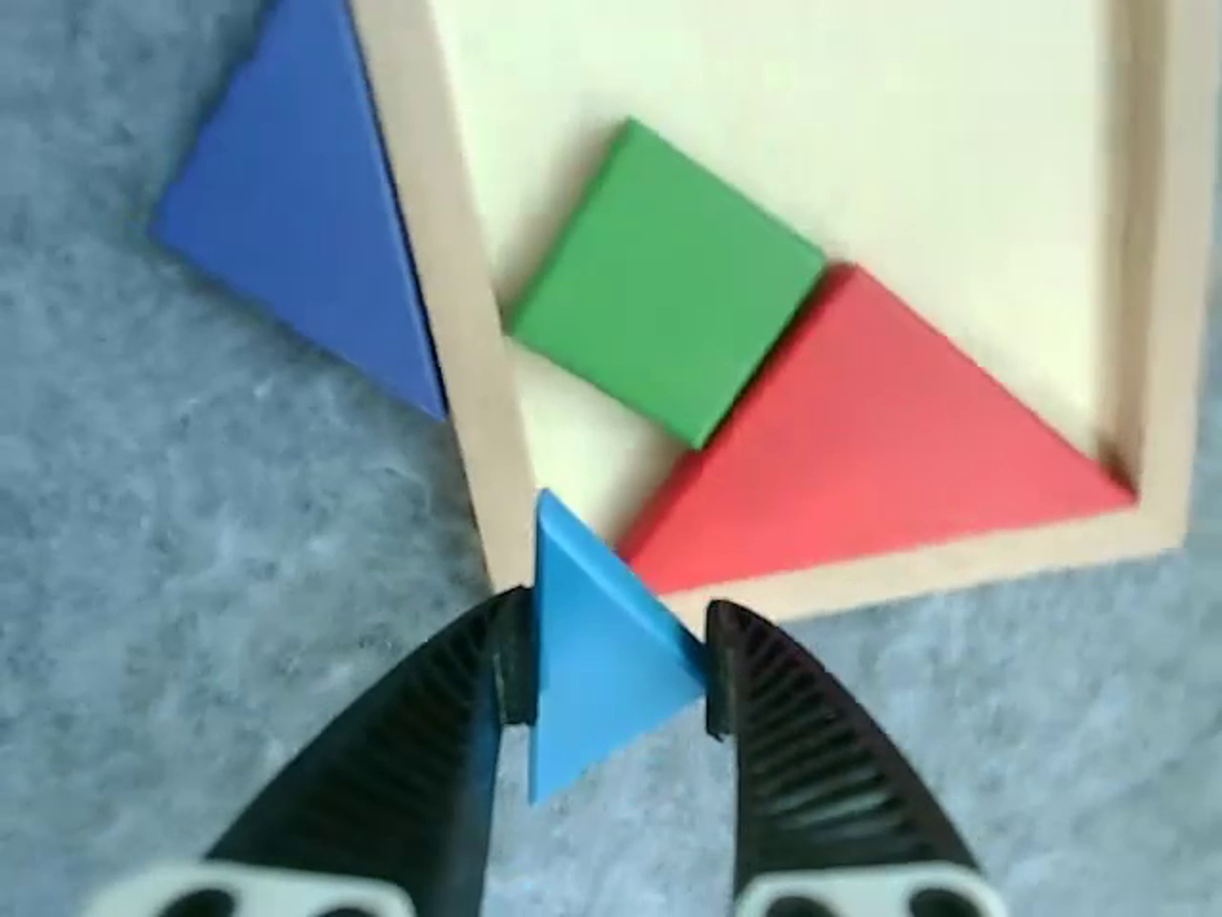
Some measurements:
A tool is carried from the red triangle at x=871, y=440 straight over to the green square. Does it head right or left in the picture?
left

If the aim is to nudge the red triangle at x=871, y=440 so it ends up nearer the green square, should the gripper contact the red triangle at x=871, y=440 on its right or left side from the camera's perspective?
right

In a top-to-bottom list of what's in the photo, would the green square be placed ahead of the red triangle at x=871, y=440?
yes

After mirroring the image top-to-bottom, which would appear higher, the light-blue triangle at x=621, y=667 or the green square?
the light-blue triangle

